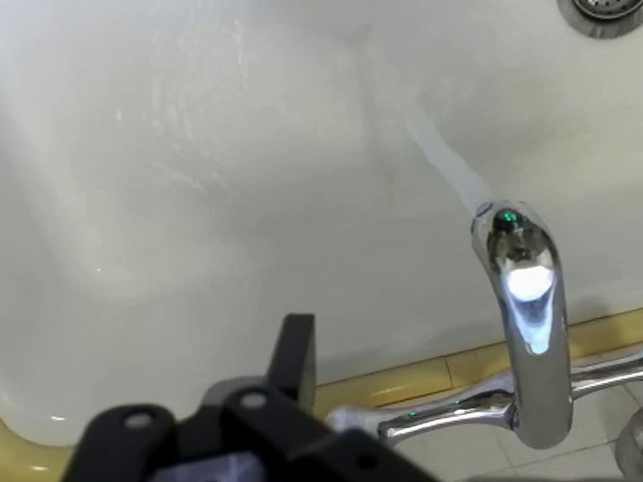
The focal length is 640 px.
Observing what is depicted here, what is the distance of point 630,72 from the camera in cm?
59.3

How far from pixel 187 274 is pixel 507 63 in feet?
1.183

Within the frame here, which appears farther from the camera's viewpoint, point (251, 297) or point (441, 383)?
point (251, 297)

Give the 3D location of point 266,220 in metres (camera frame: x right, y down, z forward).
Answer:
(-0.052, -0.020, 0.619)

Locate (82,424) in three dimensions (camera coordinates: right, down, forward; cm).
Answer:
(-18.9, 14.6, 51.7)

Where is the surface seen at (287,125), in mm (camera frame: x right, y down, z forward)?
(-30, -103, 585)

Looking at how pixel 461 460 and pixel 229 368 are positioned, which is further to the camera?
pixel 229 368

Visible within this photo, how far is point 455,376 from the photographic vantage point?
0.521 m

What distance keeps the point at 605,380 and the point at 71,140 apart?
46.6cm

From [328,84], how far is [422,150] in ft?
0.356

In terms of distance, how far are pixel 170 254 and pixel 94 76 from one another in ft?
0.564

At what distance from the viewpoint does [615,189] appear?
634 millimetres

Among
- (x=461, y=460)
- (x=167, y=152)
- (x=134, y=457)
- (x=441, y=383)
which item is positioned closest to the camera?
(x=134, y=457)

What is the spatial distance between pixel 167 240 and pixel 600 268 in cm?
40.0

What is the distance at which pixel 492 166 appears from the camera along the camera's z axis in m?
0.617

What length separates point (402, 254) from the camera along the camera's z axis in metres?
0.607

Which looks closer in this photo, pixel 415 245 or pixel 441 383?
pixel 441 383

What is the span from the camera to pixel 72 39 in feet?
1.771

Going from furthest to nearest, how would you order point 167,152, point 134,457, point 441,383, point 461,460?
point 167,152, point 441,383, point 461,460, point 134,457

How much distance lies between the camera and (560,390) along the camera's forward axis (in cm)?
28.5

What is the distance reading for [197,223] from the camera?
0.615m

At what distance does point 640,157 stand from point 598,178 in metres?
0.047

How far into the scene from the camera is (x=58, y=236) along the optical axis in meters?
0.595
